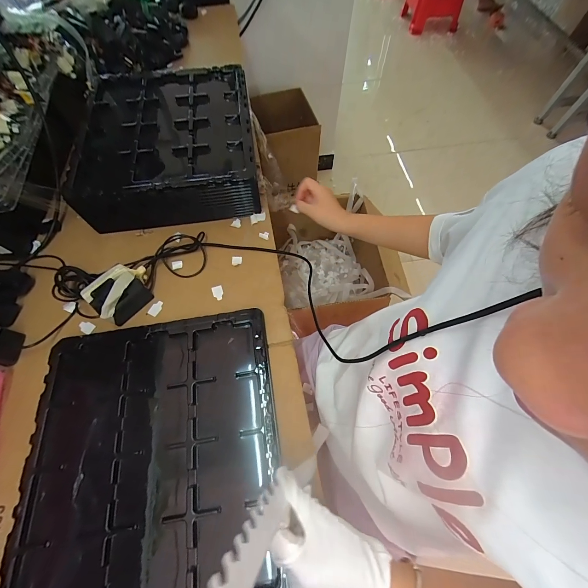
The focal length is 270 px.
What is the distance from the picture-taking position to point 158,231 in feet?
1.813

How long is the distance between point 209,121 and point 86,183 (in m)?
0.264

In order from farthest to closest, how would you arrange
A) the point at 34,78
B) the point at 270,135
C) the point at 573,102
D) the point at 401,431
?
the point at 573,102 → the point at 270,135 → the point at 34,78 → the point at 401,431

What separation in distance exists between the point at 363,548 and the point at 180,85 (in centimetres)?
87.6

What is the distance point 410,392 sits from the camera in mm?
285

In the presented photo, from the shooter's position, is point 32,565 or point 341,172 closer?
point 32,565

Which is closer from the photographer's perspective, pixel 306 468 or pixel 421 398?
pixel 421 398

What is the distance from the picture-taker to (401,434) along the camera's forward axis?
29.7cm

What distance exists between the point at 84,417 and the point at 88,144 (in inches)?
20.05

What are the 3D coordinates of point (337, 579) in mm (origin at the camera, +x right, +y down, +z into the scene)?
(42, 272, 262)

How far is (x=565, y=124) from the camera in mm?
1559

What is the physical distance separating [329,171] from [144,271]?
4.384ft

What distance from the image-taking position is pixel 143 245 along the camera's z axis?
556mm

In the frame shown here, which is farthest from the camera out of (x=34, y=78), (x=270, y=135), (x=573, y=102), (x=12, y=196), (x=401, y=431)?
(x=573, y=102)

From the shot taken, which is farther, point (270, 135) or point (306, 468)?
point (270, 135)

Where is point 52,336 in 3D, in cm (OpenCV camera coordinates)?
(-40.7, 7.2, 46.3)

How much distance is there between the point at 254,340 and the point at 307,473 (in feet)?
0.645

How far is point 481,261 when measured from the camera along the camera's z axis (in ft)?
0.776

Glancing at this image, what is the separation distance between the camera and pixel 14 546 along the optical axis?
330 millimetres

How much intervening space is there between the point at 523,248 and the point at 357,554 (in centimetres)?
32.2

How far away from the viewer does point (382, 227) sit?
0.521 metres

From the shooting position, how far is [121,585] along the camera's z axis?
35.1 cm

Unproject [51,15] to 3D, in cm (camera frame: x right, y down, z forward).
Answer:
(-51.1, -58.6, 57.9)
